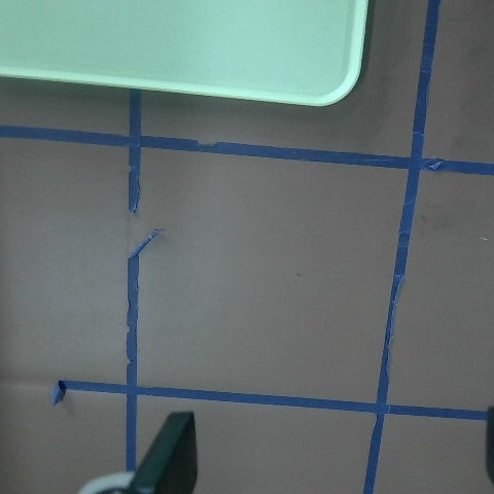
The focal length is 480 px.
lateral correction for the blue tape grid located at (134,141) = Left
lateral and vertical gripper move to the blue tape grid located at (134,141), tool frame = 0.16 meters left, 0.12 meters up
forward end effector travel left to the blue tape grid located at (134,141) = 0.26 meters
